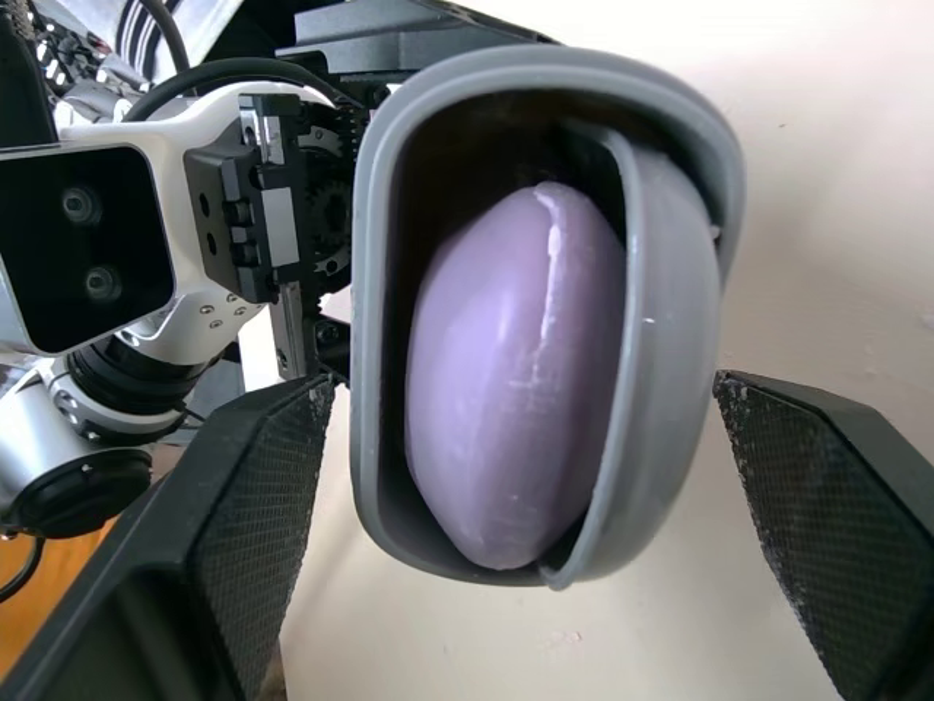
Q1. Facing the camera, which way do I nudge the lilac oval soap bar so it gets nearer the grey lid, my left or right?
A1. left

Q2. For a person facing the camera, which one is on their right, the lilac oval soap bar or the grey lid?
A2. the lilac oval soap bar

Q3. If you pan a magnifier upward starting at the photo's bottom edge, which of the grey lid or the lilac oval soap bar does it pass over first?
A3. the lilac oval soap bar

